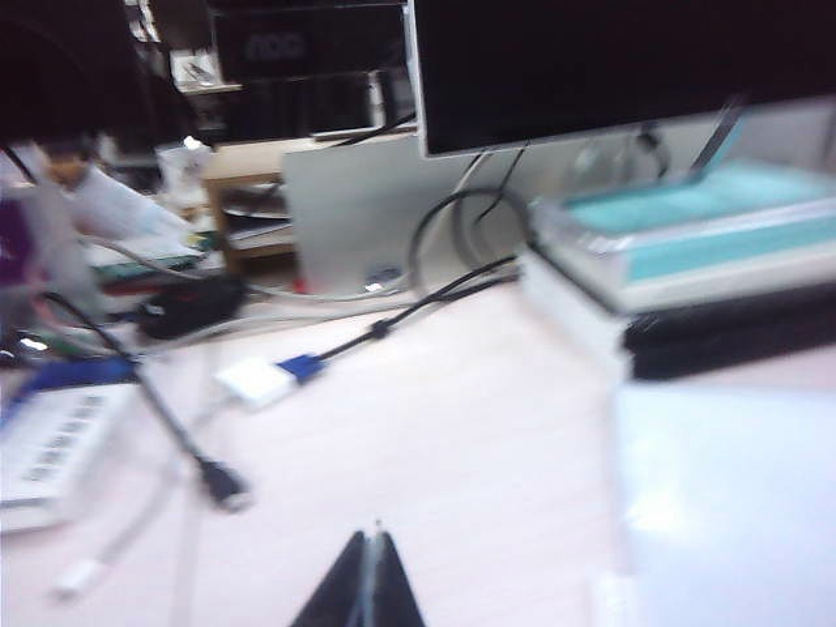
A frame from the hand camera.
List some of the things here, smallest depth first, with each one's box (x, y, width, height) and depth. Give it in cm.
- white cable: [54, 396, 180, 205], 33.3 cm
- black cable: [42, 293, 206, 219], 38.0 cm
- white power strip: [0, 384, 138, 149], 42.2 cm
- black computer monitor: [410, 0, 426, 155], 42.9 cm
- black cable: [317, 256, 198, 105], 56.9 cm
- black computer mouse: [137, 276, 110, 64], 59.5 cm
- black computer monitor: [0, 0, 148, 142], 60.1 cm
- white cable: [249, 277, 153, 26], 65.6 cm
- black cable: [408, 187, 122, 107], 66.1 cm
- black computer monitor: [209, 0, 196, 82], 69.1 cm
- wooden shelf: [202, 138, 128, 134], 69.4 cm

